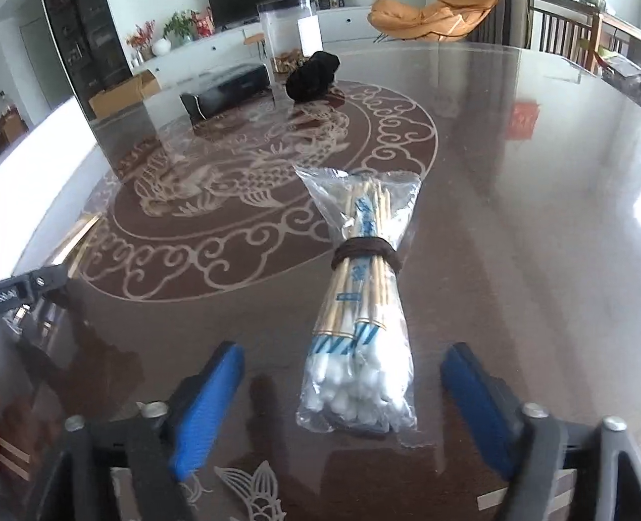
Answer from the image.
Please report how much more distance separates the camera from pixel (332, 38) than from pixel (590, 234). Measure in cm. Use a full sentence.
Relative to pixel (590, 234), pixel (332, 38) is further back by 204.4 centimeters.
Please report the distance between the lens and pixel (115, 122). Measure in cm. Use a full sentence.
From where the picture was taken, pixel (115, 122) is about 46.7 centimeters away.
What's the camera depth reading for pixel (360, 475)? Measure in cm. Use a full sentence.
The estimated depth of pixel (360, 475) from the camera is 9.5 centimeters.
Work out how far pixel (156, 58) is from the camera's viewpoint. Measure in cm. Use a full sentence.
In this image, the depth of pixel (156, 58) is roughly 220.6 centimeters.
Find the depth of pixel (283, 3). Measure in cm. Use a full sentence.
The camera's distance to pixel (283, 3) comes out to 32.0 centimeters.
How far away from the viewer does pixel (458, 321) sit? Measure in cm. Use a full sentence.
The camera's distance to pixel (458, 321) comes out to 12.7 centimeters.
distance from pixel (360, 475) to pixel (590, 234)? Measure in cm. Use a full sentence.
The actual distance between pixel (360, 475) and pixel (590, 234) is close to 18.7 centimeters.
